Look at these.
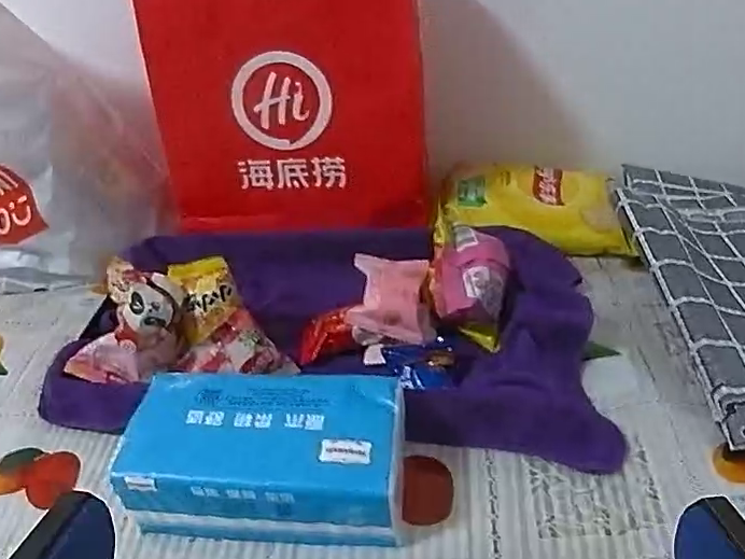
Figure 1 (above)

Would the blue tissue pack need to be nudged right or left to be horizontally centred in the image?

Right.

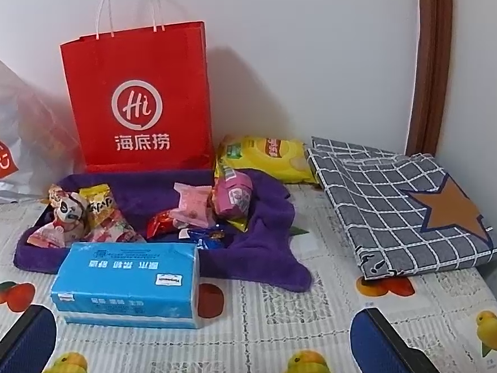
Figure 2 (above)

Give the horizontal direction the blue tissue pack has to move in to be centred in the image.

Right.

